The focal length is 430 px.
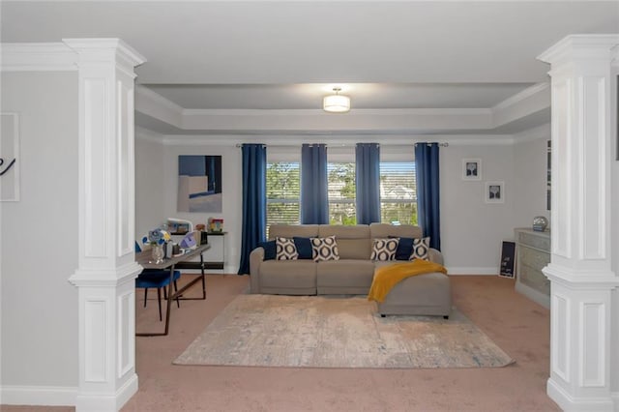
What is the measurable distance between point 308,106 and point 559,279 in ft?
14.2

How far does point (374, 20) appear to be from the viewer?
2.50 meters

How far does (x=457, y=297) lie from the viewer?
597 centimetres

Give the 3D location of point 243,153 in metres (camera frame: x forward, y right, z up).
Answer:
(7.47, -1.15, 0.91)

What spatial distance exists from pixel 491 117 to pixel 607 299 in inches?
170

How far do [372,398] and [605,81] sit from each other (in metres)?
2.66

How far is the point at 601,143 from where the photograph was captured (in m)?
2.84

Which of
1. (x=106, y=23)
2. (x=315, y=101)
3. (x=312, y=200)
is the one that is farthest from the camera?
(x=312, y=200)

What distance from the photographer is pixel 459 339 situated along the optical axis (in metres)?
4.25

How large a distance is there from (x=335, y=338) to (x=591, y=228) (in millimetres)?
2465

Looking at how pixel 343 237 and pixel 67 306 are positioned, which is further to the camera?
pixel 343 237

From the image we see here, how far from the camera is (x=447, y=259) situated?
7562mm

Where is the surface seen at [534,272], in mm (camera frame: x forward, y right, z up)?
(5773, 3013, -888)

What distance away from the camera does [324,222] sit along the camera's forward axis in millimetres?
7484

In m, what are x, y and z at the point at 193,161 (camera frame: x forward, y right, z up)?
(7.63, -2.05, 0.80)

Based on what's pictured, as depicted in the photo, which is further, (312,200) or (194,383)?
(312,200)

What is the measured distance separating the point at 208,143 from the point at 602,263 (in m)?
6.25

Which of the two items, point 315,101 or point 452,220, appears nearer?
point 315,101

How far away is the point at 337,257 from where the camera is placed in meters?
6.43

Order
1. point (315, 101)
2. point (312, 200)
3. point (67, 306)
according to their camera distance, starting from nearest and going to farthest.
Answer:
point (67, 306) → point (315, 101) → point (312, 200)

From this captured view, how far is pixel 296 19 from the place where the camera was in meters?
2.49

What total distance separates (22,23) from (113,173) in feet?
3.32

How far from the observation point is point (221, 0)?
227 cm
